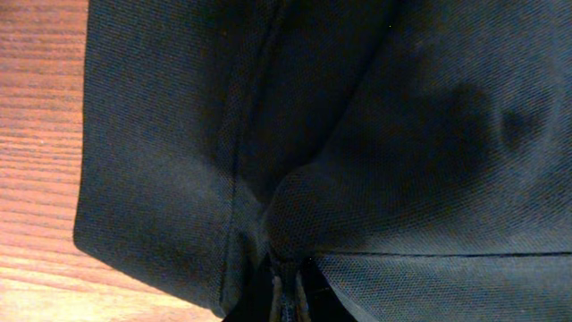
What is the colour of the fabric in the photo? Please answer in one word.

Black

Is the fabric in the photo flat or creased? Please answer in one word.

Creased

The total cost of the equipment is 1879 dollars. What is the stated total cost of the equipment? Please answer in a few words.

1879 dollars

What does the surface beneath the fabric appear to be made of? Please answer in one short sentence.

The surface appears to be made of wood.

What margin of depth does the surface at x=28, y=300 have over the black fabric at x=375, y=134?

45 mm

